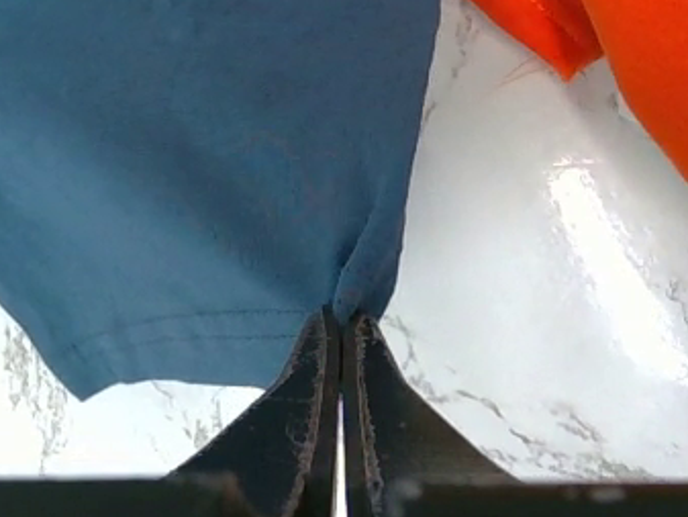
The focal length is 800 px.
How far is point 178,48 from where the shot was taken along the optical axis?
24.5cm

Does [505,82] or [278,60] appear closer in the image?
[278,60]

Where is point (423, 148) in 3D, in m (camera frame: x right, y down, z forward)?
(0.027, -0.037, 0.268)

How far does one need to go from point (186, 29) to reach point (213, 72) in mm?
17

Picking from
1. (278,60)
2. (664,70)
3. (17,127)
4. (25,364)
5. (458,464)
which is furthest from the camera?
(25,364)

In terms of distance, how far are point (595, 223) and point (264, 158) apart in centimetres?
11.0

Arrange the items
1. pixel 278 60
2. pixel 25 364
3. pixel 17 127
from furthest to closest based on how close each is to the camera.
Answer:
pixel 25 364, pixel 17 127, pixel 278 60

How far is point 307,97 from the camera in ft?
0.759

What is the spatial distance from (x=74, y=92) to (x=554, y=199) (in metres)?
0.159

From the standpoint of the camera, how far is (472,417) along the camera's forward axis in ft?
0.900

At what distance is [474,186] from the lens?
10.47 inches

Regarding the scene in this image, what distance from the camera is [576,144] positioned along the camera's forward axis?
259 mm

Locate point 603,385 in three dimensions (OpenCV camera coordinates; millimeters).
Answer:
(86, 42, 265)

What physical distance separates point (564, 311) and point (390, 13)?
114 mm

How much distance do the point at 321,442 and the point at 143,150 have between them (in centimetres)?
17.1

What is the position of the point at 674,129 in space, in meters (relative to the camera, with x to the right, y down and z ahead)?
(0.077, -0.030, 0.183)

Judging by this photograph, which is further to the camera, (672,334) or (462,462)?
(672,334)

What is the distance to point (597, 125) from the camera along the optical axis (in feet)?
0.843

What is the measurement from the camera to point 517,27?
0.773ft

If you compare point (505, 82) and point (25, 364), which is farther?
point (25, 364)

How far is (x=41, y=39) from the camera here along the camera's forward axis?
10.25 inches

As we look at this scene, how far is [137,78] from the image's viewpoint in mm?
247
